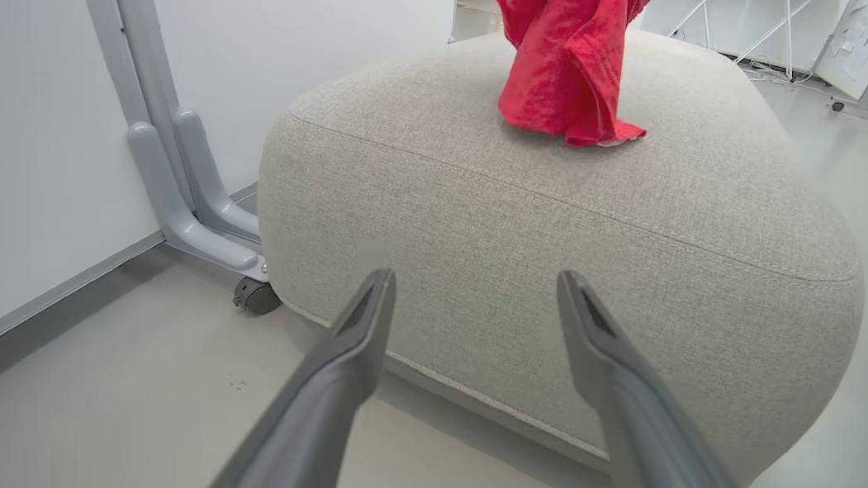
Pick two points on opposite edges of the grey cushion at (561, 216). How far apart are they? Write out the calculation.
Physical size ≈ 49.6 cm
Edges: (307, 96), (850, 352)
Size in the image = sqrt((850 - 307)^2 + (352 - 96)^2) = 600 px
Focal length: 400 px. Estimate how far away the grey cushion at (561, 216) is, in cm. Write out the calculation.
Depth = focal length * physical size / size in the image = 400 * 49.6 / 600 = 33.1 cm
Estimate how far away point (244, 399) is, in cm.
48.0
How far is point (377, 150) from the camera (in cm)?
33.8
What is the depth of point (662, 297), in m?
0.279
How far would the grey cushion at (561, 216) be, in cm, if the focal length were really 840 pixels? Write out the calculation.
Depth = focal length * physical size / size in the image = 840 * 49.6 / 600 = 69.4 cm
